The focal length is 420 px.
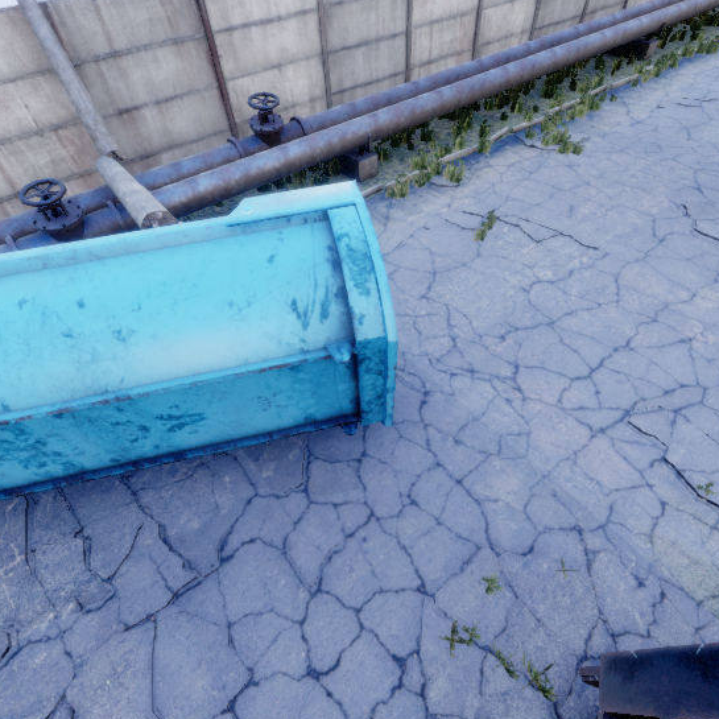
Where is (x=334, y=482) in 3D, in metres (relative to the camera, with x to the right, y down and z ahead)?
(-0.31, 1.48, 5.11)

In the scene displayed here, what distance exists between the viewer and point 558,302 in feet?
22.9

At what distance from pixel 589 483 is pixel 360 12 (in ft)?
39.6

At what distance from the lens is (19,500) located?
508 cm

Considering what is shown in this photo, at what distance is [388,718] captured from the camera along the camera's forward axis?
3.71 meters

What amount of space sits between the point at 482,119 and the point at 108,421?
12538 millimetres

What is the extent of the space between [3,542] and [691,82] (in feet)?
64.5

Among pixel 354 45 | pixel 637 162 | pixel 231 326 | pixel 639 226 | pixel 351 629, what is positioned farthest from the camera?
pixel 354 45

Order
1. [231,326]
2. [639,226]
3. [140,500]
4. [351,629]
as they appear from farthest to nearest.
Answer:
[639,226]
[140,500]
[351,629]
[231,326]

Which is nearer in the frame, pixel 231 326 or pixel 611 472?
pixel 231 326

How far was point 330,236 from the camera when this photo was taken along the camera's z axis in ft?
12.7

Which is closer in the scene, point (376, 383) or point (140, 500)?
point (376, 383)

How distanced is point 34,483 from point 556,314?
290 inches

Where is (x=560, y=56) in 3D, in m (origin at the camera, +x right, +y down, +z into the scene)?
(5.62, -8.53, 11.84)

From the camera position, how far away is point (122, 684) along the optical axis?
392cm

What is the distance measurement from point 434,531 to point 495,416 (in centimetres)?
176

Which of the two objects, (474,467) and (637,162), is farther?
(637,162)

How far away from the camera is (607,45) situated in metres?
12.8

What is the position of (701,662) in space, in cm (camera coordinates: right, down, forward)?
(188, 166, 237)

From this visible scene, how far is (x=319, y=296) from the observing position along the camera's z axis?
3.76 m

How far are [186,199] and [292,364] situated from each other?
220 inches

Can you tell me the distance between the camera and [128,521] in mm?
4909

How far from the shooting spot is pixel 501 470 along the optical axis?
16.8 feet
